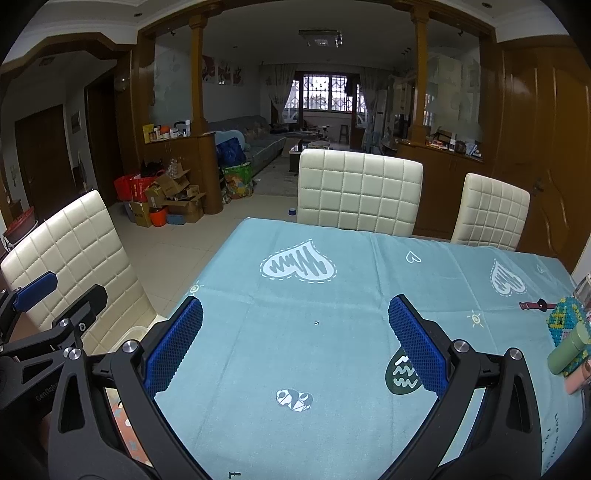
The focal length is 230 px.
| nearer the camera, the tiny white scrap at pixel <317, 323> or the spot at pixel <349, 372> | spot at pixel <349, 372> |
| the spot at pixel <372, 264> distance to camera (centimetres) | 51.0 |
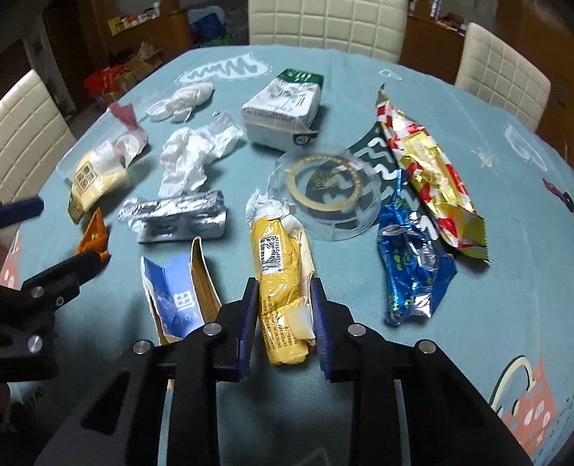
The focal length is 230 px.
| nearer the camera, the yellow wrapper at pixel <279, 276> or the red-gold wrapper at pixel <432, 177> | yellow wrapper |
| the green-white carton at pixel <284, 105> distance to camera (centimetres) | 18.0 |
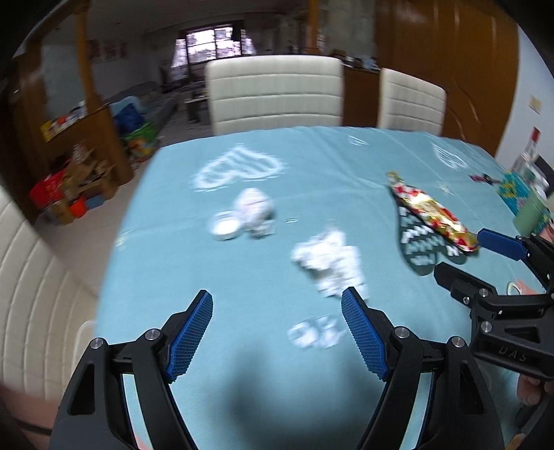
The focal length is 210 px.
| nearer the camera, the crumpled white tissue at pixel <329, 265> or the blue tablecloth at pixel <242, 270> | crumpled white tissue |
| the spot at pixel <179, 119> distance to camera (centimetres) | 294.8 |
